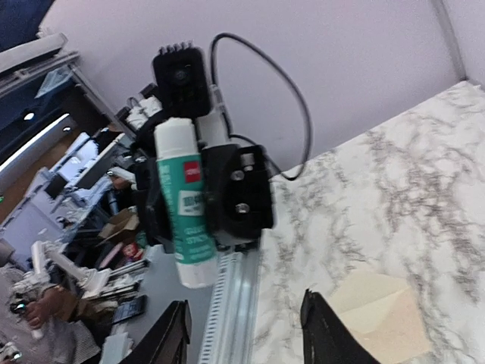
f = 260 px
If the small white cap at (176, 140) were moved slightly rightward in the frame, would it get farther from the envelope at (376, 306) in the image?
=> no
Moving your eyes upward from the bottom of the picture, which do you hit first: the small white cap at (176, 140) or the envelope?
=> the envelope
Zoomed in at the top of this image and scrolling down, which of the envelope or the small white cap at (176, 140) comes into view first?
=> the small white cap
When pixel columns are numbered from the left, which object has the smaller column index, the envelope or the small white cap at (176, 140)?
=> the small white cap
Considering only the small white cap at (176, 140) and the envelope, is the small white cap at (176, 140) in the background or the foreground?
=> the foreground
